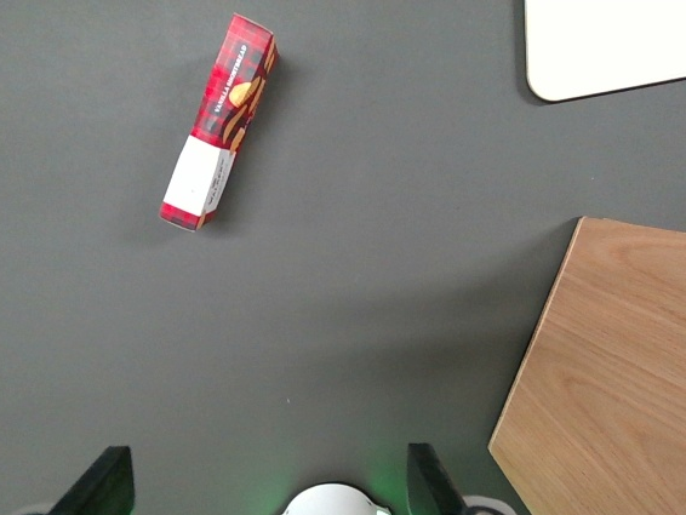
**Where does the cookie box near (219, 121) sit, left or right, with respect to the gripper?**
left

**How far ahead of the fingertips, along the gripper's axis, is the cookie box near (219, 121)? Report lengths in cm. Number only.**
33.5

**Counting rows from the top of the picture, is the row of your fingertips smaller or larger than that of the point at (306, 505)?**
smaller

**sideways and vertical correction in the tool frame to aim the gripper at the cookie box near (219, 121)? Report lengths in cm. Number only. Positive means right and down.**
(-6.7, -17.3)

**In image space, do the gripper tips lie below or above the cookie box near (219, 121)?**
below

